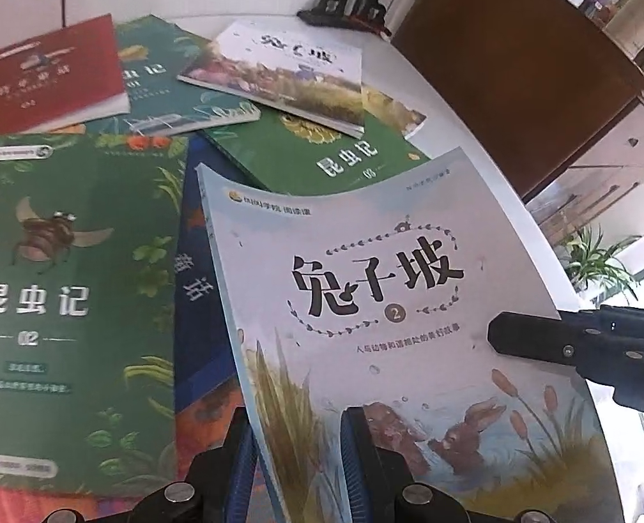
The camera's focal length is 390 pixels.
Checking: how far is the green insect book at <46, 301> from the lifted pale-blue rabbit book at <367, 301>? A rough figure will do.
~17 cm.
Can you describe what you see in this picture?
Several illustrated books with Chinese titles are spread over a white table, with black gripper parts in the foreground, a pale book showing rabbits on its cover in front, and a brown panel and a green plant in the background.
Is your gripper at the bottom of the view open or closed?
It is open, with a gap between its two black fingers.
distance from camera to the point at <161, 265>? A rough figure will do.
~21 cm.
I'd like the distance from the camera to the green insect book at <46, 301>. A rough figure will do.
~17 cm.
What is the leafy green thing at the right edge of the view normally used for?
It looks like a houseplant, which is normally used to decorate a room.
